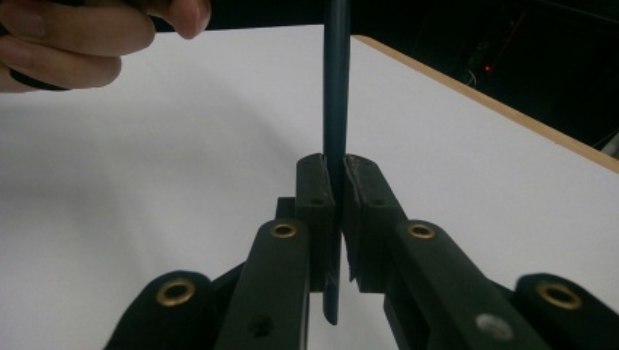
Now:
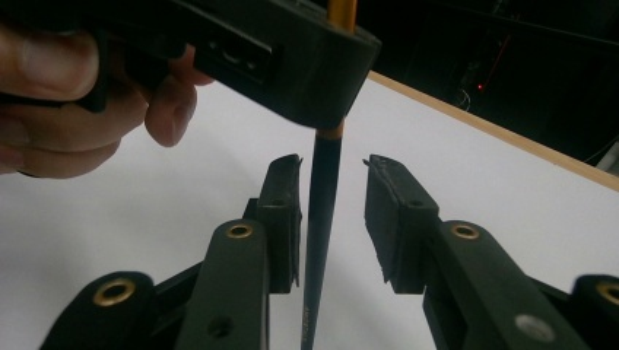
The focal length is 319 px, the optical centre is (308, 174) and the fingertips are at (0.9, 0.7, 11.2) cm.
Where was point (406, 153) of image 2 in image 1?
[408, 128]
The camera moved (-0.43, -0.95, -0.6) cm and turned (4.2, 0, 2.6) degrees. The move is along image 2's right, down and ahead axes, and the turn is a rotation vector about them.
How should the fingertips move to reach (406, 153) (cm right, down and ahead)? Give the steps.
In image 1: (408, 128)
Lens distortion: small
Without the rotation = (408, 128) rotated by (-4.2, 0, -2.6) degrees = (406, 147)
Shift in y = 147 − 153 = -6 px, too small to triangulate
Depth by eye ≈ 33.6 cm
Right of the camera = (x − centre x) × depth ÷ focal length = (406 − 308) × 33.6 ÷ 319 = 10.3 cm
Down from the camera = (y − centre y) × depth ÷ focal length = (153 − 174) × 33.6 ÷ 319 = -2.2 cm
Offset = (right, down, depth) − fingertips = (10.3, -2.2, 33.6) − (0.9, 0.7, 11.2) = (9.4, -2.9, 22.4) cm
Between the fingers? no
